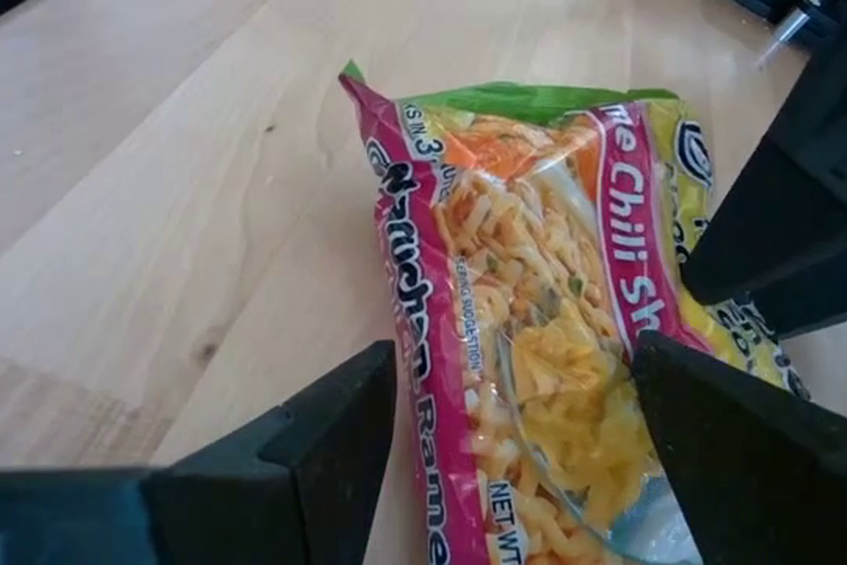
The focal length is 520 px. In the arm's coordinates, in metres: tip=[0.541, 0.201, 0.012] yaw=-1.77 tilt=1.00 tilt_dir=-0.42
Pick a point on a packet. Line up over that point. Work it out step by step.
Packet: pixel (529, 236)
Spot straight below the gripper: (513, 369)
Offset right in the image ≈ -0.002 m
Offset up in the image ≈ 0.025 m
Image right, in the arm's axes = (cos(yaw), sin(yaw)) = (cos(-1.77), sin(-1.77)) = (-0.198, -0.980)
Image up, in the arm's axes = (-sin(yaw), cos(yaw)) = (0.980, -0.198)
Move = offset right × image right + offset up × image up = -0.002 × (-0.198, -0.980) + 0.025 × (0.980, -0.198) = (0.025, -0.003) m
Goal = tip + move = (0.541, 0.201) + (0.025, -0.003) = (0.566, 0.198) m
Length of the move = √(0.025² + (-0.003)²) = 0.025 m
Lined up before the move (within 0.02 m)? 0.025 ≥ 0.02, so no
